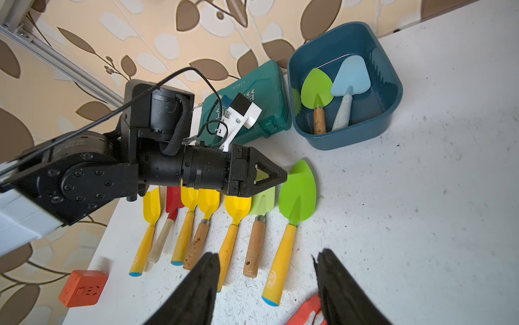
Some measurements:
(1) How far does the hand need to go straight ahead to be even with the storage box seen at (348,137)? Roughly is fine. Reply in plain English.
Solution: I'd say 214 mm.
(2) Looking at the image, how far left or right of the fingertips is the wooden handle seen at (319,121)? Roughly is fine. Reply in plain English.
Solution: Something like 103 mm right.
(3) How far ahead along the tool axis is the wooden handle seen at (319,121) from the TCP? Roughly is fine. Reply in plain English.
Solution: Still 272 mm.
(4) How far sideways must you move the gripper to be aligned with the storage box seen at (348,137)? Roughly is fine. Reply in plain English.
Solution: Probably 133 mm right.
